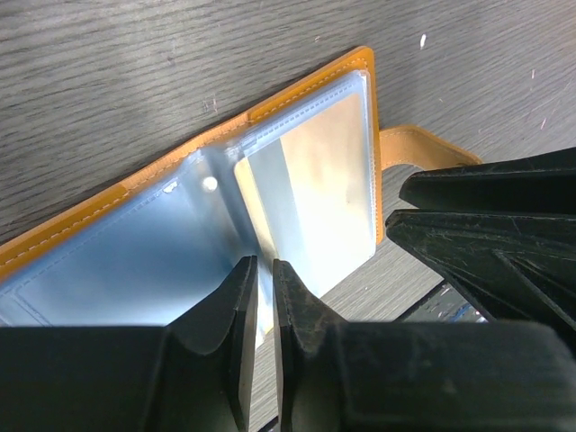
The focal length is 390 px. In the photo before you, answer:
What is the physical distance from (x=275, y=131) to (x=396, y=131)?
70 mm

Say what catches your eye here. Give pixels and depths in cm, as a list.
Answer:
- pale card (320, 179): 14.7 cm

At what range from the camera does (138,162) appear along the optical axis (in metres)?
0.111

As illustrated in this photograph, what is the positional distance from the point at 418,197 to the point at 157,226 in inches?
4.13

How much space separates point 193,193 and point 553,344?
102mm

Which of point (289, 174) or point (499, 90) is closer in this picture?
point (289, 174)

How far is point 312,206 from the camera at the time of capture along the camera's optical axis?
150 millimetres

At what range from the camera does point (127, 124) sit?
10.4cm

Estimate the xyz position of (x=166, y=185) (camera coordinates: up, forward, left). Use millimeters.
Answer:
(9, 113, 36)

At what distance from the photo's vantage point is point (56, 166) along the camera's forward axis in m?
0.097

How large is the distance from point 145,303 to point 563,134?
368 millimetres

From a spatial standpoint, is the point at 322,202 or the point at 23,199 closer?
the point at 23,199

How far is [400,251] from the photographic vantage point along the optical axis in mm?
242

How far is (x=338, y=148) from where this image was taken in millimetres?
147

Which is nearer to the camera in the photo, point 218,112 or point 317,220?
point 218,112

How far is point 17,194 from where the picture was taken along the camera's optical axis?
94 mm

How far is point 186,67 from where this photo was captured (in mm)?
108

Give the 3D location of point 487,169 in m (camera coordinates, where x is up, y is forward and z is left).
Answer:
(0.017, 0.145, -0.073)
